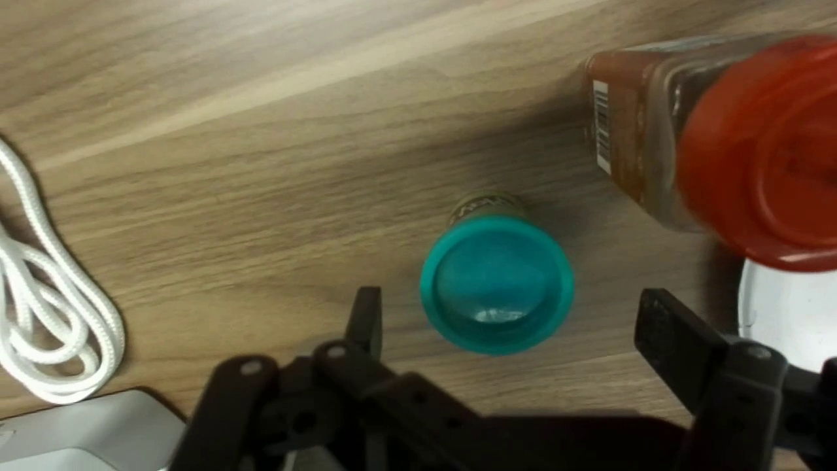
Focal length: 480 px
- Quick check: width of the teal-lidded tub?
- Roughly 5.0 cm
